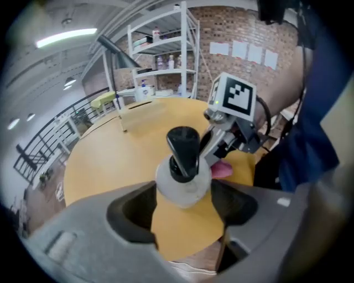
> Does the camera see the spot at column 175, row 208 at a greater distance than the spot at column 254, row 171? Return JSON.
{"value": false}
> What's the depth to the spot at column 133, row 100? I need it in centimetres. Return JSON.
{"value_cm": 221.2}
> Using depth, how far is the spot at column 148, row 143 from the spot at column 254, row 171? I need it in centimetres. Return JSON.
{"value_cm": 36.8}
> distance camera the spot at column 143, row 90
I need it in centimetres. Return JSON.
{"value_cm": 53.9}
> Report the point-to-point distance between the spot at column 175, row 208 and the spot at column 143, row 90. I need it in centimetres. Return JSON.
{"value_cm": 70.2}
> Would you say the spot at column 148, row 143 is behind the spot at column 161, row 206, depth-wise, from the camera's view? Return JSON.
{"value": true}
